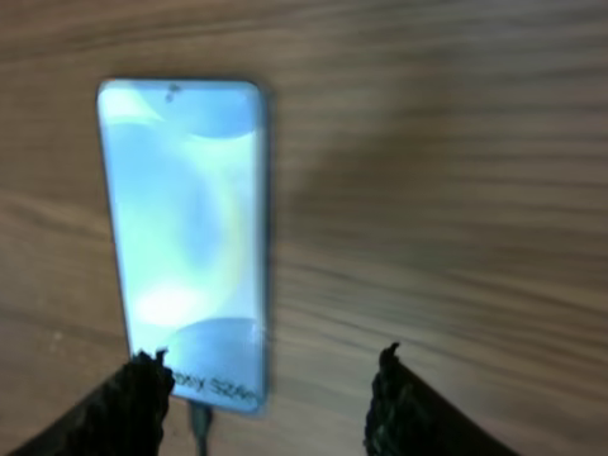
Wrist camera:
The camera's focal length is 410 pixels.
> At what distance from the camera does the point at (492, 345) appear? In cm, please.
17.0 centimetres.
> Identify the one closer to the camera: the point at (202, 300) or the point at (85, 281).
The point at (202, 300) is nearer.
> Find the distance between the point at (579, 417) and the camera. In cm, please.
Roughly 17.1 centimetres from the viewpoint.
